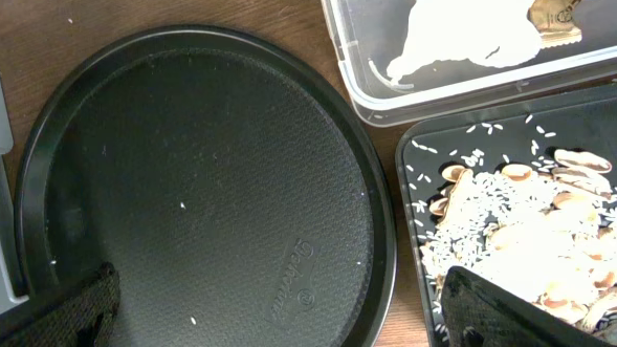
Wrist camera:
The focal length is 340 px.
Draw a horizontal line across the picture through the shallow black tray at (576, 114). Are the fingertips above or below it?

below

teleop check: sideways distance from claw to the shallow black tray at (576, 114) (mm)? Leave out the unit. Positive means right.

207

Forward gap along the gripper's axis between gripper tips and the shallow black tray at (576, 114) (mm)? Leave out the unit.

156

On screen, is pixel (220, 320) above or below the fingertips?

below

